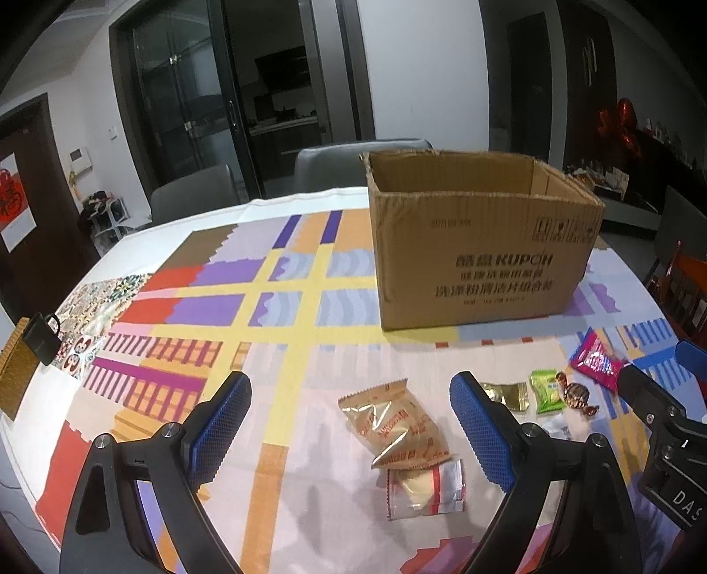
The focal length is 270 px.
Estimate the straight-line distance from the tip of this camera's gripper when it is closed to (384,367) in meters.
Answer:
0.130

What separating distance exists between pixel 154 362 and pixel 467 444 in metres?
0.370

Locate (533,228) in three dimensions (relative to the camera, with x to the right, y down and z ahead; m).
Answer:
(0.153, -0.060, 0.185)

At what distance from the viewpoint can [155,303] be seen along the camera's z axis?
38.6 centimetres

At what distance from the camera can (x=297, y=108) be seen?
2.799m

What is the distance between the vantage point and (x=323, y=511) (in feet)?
0.518

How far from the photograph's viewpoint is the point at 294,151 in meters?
2.932

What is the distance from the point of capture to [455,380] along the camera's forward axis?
0.107 m

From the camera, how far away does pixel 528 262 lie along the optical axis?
0.685ft

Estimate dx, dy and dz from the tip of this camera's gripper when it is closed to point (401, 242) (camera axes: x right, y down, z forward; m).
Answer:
(0.040, -0.079, 0.074)

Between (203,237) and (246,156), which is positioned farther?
(246,156)

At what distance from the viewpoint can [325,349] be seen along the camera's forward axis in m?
0.277

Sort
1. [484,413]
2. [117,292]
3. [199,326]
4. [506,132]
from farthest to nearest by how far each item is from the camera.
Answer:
[506,132] > [117,292] > [199,326] > [484,413]

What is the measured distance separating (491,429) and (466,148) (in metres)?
1.452

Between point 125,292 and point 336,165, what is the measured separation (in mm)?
593

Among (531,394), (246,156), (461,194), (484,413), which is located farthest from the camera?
(246,156)

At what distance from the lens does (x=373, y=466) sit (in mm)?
155

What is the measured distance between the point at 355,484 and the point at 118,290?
2.057ft

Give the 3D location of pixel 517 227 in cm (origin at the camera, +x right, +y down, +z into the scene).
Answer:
(13.6, -5.9, 18.6)

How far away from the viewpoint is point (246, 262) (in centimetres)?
43.2

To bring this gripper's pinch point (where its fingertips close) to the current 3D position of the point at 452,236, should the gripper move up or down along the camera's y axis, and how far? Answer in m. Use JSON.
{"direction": "up", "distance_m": 0.085}

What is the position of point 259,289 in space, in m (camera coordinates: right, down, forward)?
(-0.129, -0.015, 0.370)

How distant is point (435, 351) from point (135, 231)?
6.479 feet

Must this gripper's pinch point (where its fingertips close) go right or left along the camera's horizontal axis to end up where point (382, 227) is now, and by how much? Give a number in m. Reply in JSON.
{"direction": "right", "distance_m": 0.024}

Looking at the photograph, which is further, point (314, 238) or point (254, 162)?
point (254, 162)

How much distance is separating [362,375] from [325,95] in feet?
5.127

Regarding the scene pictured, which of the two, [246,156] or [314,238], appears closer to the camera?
[314,238]
